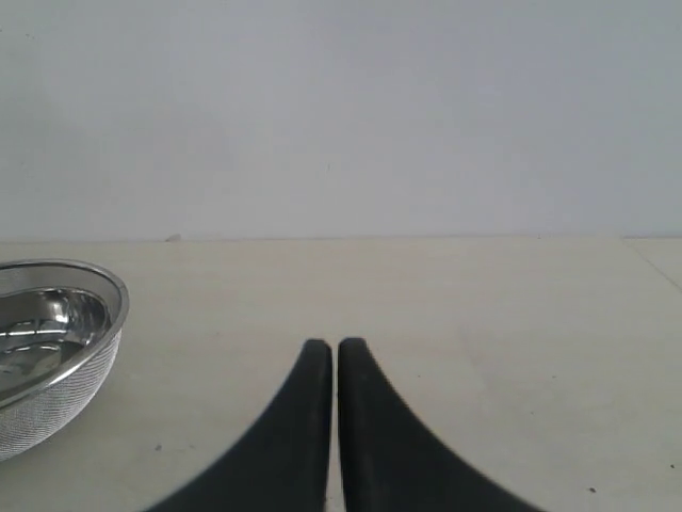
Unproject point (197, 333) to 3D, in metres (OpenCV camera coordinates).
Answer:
(-0.136, 0.095, 0.504)

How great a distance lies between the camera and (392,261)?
64.4 cm

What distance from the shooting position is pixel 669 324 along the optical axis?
0.510 meters

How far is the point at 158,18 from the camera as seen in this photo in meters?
0.602

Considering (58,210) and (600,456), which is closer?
(600,456)

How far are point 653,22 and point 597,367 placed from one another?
0.406 meters

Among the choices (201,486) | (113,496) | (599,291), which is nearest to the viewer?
(201,486)

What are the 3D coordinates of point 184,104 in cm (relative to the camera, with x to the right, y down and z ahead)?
(-18.9, -15.9, 64.4)

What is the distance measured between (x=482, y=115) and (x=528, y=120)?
0.186 feet

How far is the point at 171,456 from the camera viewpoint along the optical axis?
36.7 centimetres

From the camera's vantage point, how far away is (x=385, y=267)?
62.9 centimetres

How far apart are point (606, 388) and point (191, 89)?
1.761 ft

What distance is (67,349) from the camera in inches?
16.82

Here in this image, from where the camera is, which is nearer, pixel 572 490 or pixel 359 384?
pixel 359 384

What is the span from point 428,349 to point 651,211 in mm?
418

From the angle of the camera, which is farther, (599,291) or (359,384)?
(599,291)

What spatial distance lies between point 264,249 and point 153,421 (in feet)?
1.019

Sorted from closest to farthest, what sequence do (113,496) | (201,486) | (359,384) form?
(201,486) < (359,384) < (113,496)

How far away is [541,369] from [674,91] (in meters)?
0.408

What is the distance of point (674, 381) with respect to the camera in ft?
1.422

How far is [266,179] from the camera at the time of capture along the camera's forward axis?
2.230 feet

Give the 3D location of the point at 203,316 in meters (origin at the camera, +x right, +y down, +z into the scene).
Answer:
(-0.138, 0.083, 0.532)

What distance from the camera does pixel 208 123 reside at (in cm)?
65.3
